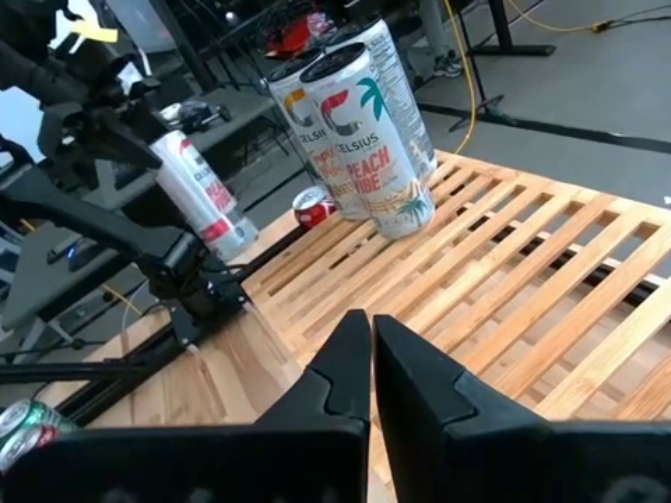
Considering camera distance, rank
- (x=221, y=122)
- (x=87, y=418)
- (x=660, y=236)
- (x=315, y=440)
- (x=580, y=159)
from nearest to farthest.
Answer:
1. (x=315, y=440)
2. (x=660, y=236)
3. (x=87, y=418)
4. (x=221, y=122)
5. (x=580, y=159)

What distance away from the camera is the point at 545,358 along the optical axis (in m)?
0.26

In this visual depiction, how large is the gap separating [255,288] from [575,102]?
245.8cm

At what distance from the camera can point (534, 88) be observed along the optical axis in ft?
8.74

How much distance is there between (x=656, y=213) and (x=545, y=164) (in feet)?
6.45

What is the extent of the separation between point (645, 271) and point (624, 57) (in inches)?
110.78

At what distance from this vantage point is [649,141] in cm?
188.0

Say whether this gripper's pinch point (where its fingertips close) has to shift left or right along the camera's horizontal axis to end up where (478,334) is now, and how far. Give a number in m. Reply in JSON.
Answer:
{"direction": "right", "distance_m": 0.085}

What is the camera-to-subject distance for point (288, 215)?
34.83 inches

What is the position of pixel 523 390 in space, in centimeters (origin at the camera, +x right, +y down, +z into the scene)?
(10.6, 7.8, 25.3)

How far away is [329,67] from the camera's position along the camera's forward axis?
0.33 m

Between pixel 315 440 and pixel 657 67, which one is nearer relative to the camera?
pixel 315 440

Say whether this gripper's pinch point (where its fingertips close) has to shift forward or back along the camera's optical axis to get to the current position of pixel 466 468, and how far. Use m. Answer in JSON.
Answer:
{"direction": "back", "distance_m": 0.058}

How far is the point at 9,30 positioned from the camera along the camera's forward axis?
0.45 metres

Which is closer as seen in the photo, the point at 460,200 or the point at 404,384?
the point at 404,384

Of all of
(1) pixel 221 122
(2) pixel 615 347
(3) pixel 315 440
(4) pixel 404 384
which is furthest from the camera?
(1) pixel 221 122

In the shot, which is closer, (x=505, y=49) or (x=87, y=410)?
(x=87, y=410)

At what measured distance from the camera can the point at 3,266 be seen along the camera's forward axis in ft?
8.10

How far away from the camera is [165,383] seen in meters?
0.68

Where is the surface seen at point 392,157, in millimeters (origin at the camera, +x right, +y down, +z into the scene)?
(44, -74, 354)

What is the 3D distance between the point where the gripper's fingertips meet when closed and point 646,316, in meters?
0.22

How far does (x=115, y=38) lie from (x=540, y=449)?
55.9 cm

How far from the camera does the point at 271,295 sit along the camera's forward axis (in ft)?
1.43

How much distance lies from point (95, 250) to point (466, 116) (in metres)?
2.35

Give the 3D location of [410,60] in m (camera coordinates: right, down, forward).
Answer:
(0.576, -1.467, 3.474)

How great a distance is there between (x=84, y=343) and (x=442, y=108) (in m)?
2.67

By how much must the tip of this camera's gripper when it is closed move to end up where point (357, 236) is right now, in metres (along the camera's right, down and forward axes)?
(0.010, -0.033, 0.327)
